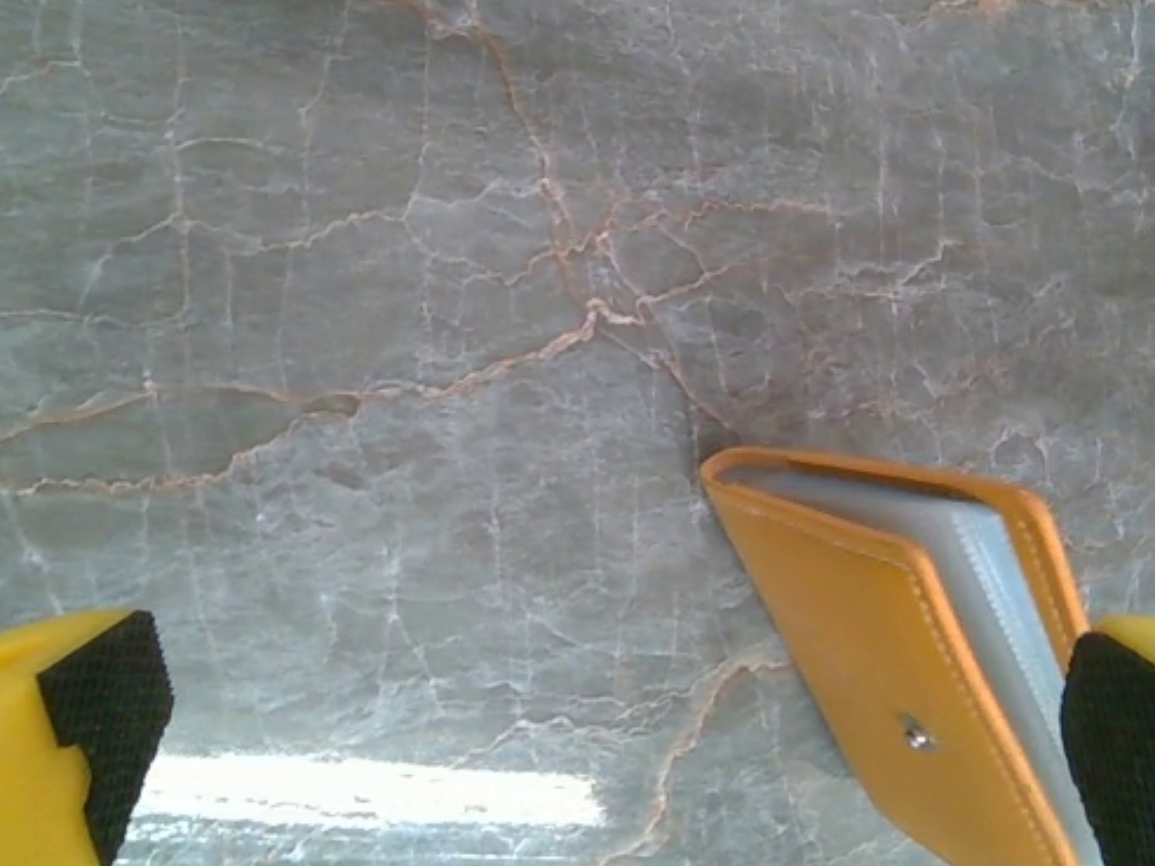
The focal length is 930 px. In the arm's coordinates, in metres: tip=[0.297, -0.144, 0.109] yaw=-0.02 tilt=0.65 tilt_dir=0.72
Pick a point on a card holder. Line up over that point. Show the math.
Card holder: pixel (914, 585)
Spot straight below the gripper: (369, 483)
Offset right in the picture ≈ 0.070 m
Offset up in the picture ≈ -0.012 m
Picture right, in the arm's axes = (cos(yaw), sin(yaw)) = (cos(-0.02), sin(-0.02)) = (1.000, -0.020)
Picture up, in the arm's axes = (-sin(yaw), cos(yaw)) = (0.020, 1.000)
Move = offset right × picture right + offset up × picture up = 0.070 × (1.000, -0.020) + (-0.012) × (0.020, 1.000) = (0.070, -0.013) m
New position = tip + move = (0.297, -0.144) + (0.070, -0.013) = (0.367, -0.157) m
Distance to move = √(0.070² + (-0.013)²) = 0.071 m
Lined up to begin with (within 0.02 m)? 0.071 ≥ 0.02, so no
